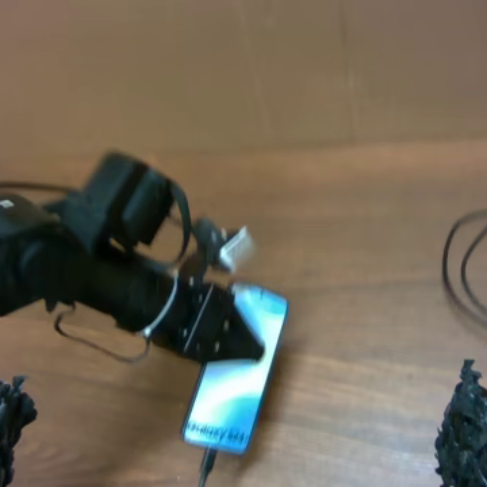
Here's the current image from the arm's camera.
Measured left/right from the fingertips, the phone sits 0.5cm to the left.
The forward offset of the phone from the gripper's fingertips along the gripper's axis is 27.3cm.
